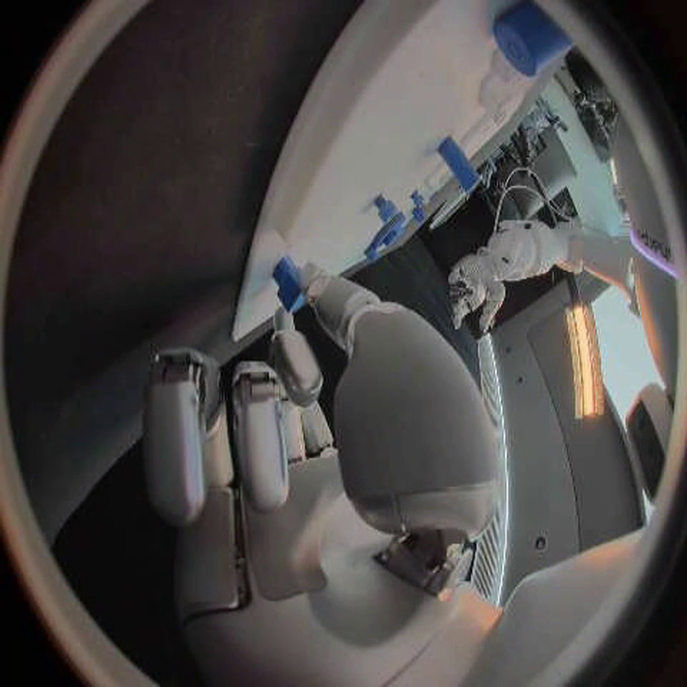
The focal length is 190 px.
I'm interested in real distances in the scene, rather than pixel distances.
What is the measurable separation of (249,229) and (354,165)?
57 mm

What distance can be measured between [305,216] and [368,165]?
3.8 centimetres

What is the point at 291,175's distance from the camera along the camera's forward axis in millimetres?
66

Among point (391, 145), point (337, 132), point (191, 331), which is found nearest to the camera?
point (337, 132)

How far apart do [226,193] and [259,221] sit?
0.079 feet

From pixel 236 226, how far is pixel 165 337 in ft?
0.225

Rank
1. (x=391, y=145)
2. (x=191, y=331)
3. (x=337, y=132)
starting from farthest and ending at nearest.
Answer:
(x=191, y=331)
(x=391, y=145)
(x=337, y=132)

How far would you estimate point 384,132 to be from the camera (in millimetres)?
63

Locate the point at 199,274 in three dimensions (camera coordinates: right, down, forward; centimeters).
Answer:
(-6.9, -2.8, 8.0)

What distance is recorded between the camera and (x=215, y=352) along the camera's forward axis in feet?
0.529

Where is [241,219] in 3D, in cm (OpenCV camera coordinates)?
(-4.5, -4.7, 7.7)

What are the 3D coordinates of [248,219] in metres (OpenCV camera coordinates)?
(-0.043, -0.048, 0.081)

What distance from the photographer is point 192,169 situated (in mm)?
43

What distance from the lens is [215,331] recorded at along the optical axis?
133mm

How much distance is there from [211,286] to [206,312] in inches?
0.83

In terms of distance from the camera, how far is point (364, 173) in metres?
0.083

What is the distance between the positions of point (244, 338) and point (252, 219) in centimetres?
13.9

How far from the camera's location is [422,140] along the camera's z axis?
8.8 cm

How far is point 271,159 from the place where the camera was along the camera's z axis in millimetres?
63

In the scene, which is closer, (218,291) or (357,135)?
(357,135)

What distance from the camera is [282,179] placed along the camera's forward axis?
0.068 m

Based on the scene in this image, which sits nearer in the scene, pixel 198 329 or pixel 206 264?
pixel 206 264
